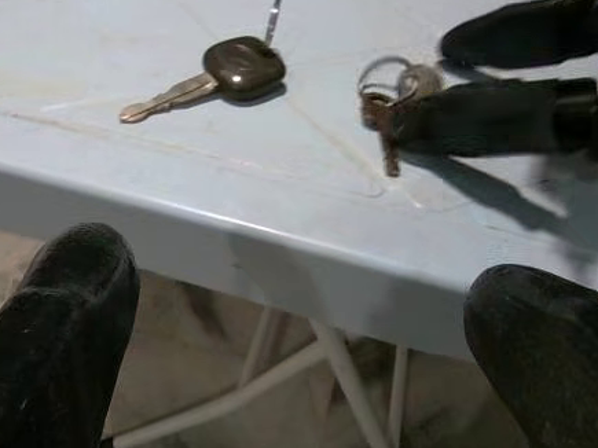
Is pixel x=286, y=422 nearer the camera than pixel x=521, y=237, or is it the reverse?
Answer: Pixel x=521, y=237
So which is further, pixel x=140, y=421 or pixel x=352, y=165?
Answer: Pixel x=140, y=421
how about pixel x=444, y=127, is it farther than 0.1 m from the camera
Answer: Yes
For this image, determine the depth of pixel x=191, y=58. In metres, please.
Answer: Roughly 0.267 m
I need to know if pixel x=98, y=401 is closer than 0.036 m to the camera.
Answer: No
How far from pixel x=444, y=127 is pixel x=191, y=58? In metres, please.
Answer: Roughly 0.124 m
